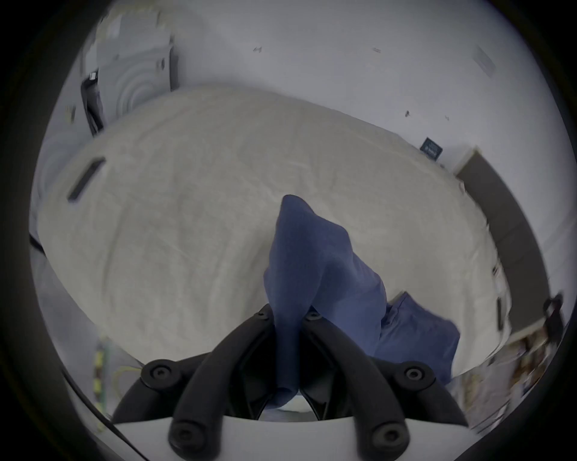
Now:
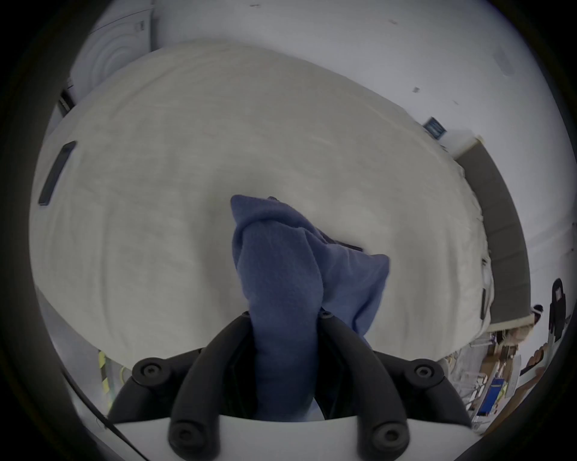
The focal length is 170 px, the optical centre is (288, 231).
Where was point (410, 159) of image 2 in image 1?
[399, 178]
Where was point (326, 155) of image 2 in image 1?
[305, 176]
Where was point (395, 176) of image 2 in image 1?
[380, 193]
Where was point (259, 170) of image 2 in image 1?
[244, 188]
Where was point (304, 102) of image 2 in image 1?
[292, 135]
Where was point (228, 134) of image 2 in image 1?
[224, 161]
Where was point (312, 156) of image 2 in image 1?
[293, 177]
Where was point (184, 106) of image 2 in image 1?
[192, 139]
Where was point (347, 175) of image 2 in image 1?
[325, 191]
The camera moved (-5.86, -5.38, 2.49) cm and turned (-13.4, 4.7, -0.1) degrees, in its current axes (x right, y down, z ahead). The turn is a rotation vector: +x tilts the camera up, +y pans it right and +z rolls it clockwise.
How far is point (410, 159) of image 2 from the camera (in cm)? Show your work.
In image 1: (399, 178)
Lens distortion: too large to triangulate
Depth ≈ 42.2 cm
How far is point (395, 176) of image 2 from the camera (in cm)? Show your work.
In image 1: (380, 193)
Lens distortion: too large to triangulate
Depth ≈ 34.7 cm
